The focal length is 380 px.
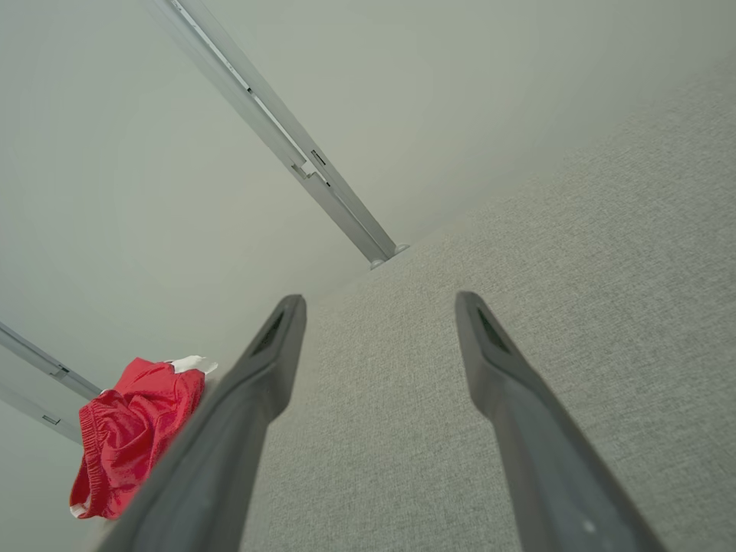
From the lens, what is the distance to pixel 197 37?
62.1 centimetres

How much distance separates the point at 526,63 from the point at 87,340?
125.1 centimetres

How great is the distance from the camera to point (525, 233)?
331 millimetres

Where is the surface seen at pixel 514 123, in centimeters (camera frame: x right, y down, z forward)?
(25.6, -26.8, 65.8)

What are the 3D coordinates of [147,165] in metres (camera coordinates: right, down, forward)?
(-0.443, -0.223, 0.753)

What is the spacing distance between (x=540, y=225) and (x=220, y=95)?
0.606m

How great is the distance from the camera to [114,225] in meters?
0.834

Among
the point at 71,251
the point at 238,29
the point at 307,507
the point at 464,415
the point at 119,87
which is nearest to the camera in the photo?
the point at 464,415

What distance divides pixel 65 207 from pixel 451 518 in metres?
0.984

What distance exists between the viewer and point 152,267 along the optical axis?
89.2cm

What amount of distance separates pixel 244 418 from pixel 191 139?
0.774 metres

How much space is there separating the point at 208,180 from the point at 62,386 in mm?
867

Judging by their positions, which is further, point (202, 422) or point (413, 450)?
point (413, 450)

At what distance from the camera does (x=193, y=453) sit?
63 mm

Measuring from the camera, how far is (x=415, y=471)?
0.232 metres

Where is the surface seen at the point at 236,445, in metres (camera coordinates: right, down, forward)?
(-0.024, 0.031, 0.068)

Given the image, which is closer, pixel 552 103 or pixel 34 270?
pixel 552 103

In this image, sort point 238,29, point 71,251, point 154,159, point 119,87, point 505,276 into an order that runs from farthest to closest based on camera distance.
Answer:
point 71,251 → point 154,159 → point 119,87 → point 238,29 → point 505,276

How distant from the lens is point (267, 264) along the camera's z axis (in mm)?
862

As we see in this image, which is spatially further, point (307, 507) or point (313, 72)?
point (313, 72)

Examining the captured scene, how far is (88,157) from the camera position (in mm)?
750

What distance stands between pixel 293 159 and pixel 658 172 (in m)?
0.594

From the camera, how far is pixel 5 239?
87.5 cm
